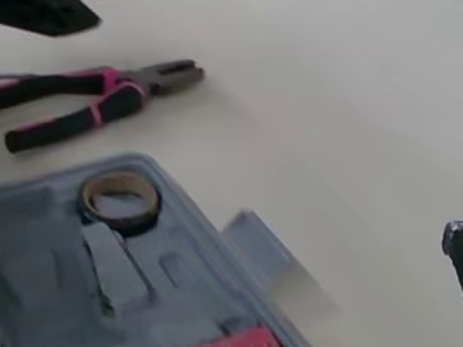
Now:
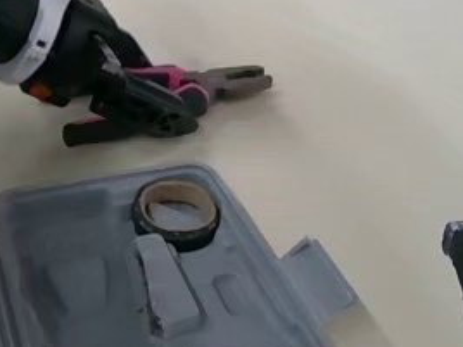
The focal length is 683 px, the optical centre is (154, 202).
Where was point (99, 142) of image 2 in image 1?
[40, 145]
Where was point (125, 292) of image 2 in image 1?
[75, 280]
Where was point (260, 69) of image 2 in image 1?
[191, 63]
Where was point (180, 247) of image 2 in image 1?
[125, 233]
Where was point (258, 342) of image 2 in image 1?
[205, 311]
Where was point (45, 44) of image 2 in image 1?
moved
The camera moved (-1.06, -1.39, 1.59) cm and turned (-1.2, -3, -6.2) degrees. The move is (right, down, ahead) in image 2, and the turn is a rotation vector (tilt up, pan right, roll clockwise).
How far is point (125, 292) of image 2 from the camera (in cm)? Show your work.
Same point in image 1: (75, 280)
Lens distortion: small
Corrected for the turn = (75, 280) rotated by (1.2, 3, 6.2) degrees = (104, 258)
Parallax in y = 258 − 292 = -34 px
Pixels from centre = 258 − 202 = 56 px
Depth = (focal length × move down − pixels from centre × move ahead) ÷ parallax = (683 × (-1.39) − 56 × 1.59) ÷ (-34) = (-949.37 − 89.04) ÷ (-34) = -1038.41 ÷ (-34) = 30.5 cm
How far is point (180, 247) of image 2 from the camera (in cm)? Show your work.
Same point in image 1: (125, 233)
Lens distortion: small
Corrected for the turn = (125, 233) rotated by (1.2, 3, 6.2) degrees = (158, 217)
Parallax in y = 217 − 247 = -30 px
Pixels from centre = 217 − 202 = 15 px
Depth = (focal length × move down − pixels from centre × move ahead) ÷ parallax = (683 × (-1.39) − 15 × 1.59) ÷ (-30) = (-949.37 − 23.85) ÷ (-30) = -973.22 ÷ (-30) = 32.4 cm
